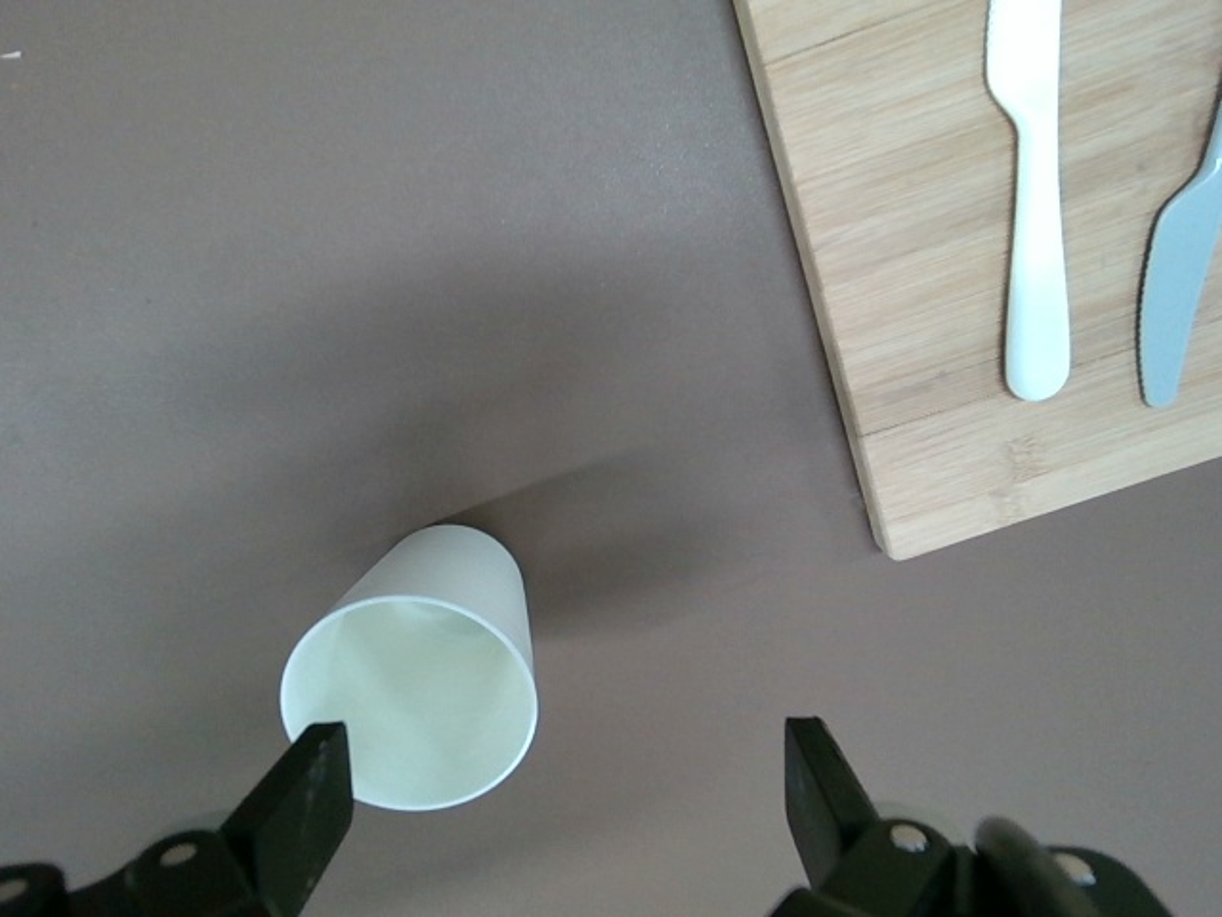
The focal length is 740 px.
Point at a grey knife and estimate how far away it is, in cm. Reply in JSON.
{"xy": [1186, 228], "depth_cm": 25.2}
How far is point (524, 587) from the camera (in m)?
0.30
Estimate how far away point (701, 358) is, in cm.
27.6
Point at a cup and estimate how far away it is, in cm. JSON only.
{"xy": [422, 660], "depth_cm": 28.8}
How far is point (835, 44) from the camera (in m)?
0.23
